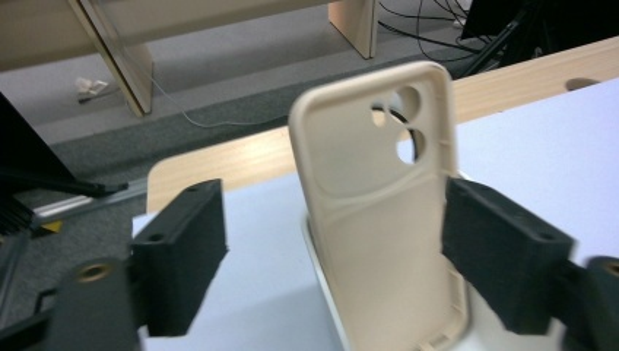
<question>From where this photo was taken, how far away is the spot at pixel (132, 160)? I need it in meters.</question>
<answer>1.38m</answer>
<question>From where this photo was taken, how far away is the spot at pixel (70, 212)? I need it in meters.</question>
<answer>1.21m</answer>
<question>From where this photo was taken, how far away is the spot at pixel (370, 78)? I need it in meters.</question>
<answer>0.14m</answer>
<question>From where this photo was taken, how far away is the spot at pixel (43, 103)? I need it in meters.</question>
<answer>1.74m</answer>
